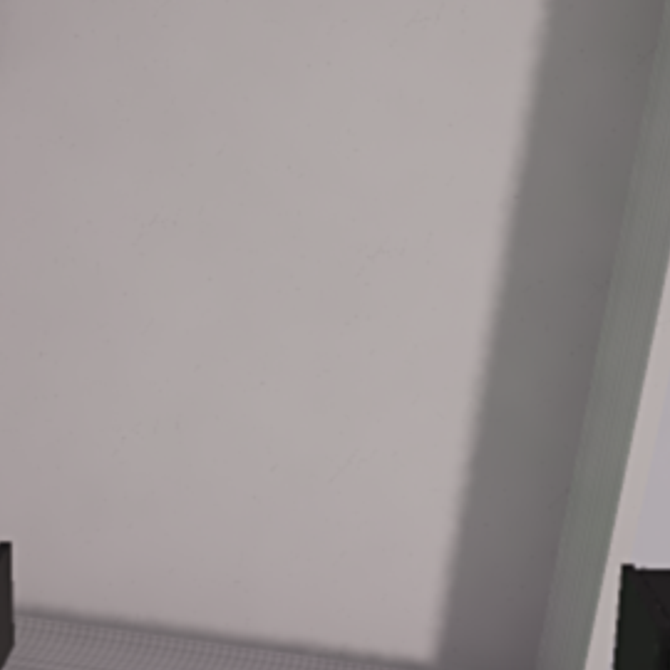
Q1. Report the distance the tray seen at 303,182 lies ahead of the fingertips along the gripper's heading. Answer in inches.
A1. Roughly 6.0 inches.

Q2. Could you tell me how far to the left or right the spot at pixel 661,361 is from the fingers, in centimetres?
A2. Maybe 9.1 centimetres to the right.

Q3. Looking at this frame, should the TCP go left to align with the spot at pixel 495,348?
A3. nope

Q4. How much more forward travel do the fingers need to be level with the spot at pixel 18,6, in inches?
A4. 6.0 inches along the approach axis.

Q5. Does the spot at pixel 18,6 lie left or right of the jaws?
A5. Left for the spot at pixel 18,6.

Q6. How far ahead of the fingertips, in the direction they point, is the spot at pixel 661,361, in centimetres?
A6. 11.0 centimetres.

